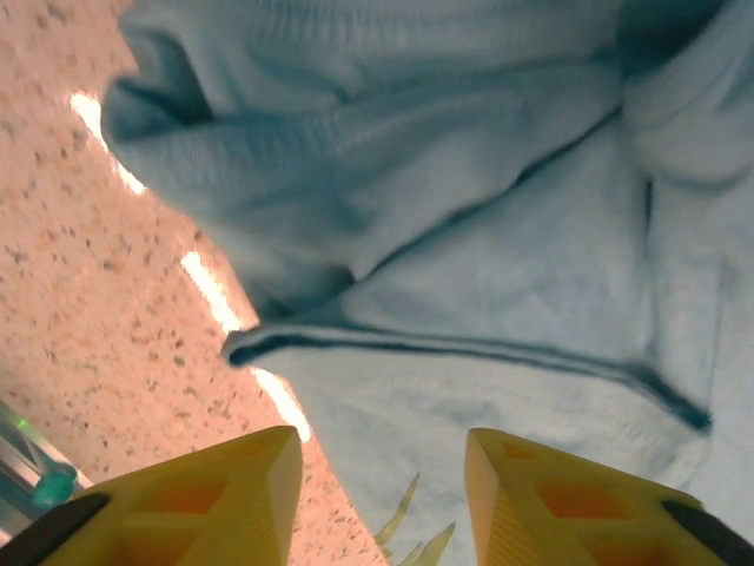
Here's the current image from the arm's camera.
Ignoring sideways offset, the cloth @ (477,209) is ahead of the fingertips along the gripper's axis by 2.2 inches.
On the wrist cam picture, the cloth @ (477,209) is away from where the fingers aim, vertically, by 1.3 inches up.
For the fingers to line up with the cloth @ (477,209), the hand should shift 1.0 inches to the right.
